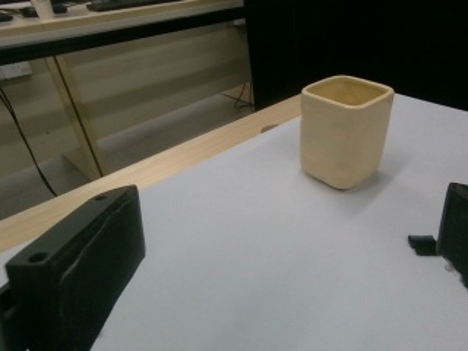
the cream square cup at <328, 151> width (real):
9.7 centimeters
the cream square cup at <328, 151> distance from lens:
35.6 centimeters
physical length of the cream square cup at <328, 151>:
13.6 centimeters
